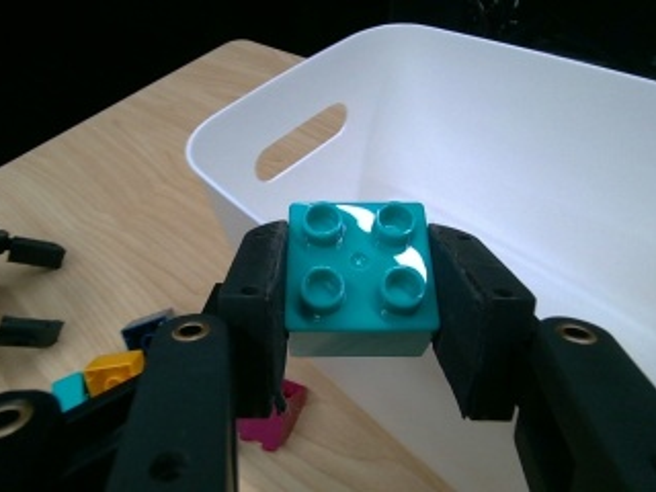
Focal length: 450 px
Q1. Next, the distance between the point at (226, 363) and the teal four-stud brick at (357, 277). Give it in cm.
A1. 4.4 cm

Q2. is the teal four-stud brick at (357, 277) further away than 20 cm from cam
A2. Nope

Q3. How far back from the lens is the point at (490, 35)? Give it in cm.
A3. 161.5 cm

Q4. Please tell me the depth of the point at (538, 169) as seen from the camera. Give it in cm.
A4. 28.0 cm

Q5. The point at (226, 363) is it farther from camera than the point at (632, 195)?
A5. Nope

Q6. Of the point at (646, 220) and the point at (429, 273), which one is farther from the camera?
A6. The point at (646, 220)

